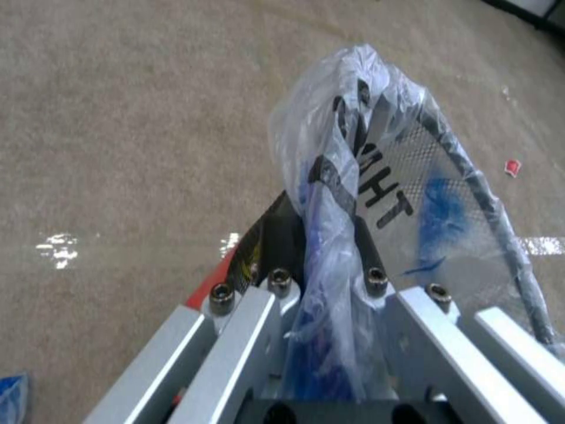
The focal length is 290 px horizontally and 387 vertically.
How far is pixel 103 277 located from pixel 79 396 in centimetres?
11.3

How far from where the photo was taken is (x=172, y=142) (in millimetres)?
528

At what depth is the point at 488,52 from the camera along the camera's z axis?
1.421 meters

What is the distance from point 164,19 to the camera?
674 mm

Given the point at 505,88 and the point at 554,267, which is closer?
the point at 554,267

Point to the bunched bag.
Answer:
(382, 171)

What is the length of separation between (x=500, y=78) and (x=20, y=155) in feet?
5.598

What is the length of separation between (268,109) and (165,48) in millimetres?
247

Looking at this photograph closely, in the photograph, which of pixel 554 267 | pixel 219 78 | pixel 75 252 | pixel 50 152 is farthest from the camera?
pixel 554 267

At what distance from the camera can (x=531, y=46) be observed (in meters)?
1.745

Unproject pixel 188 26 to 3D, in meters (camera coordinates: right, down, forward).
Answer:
(-0.229, -0.339, 0.695)

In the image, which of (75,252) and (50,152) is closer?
(75,252)

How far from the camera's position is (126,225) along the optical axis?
1.424 ft

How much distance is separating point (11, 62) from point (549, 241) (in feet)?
4.329

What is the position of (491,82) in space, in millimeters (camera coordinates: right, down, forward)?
(924, -428, 1253)

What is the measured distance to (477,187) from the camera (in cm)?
17.6

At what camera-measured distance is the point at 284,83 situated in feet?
2.376

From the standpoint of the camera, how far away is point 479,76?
1.231 meters
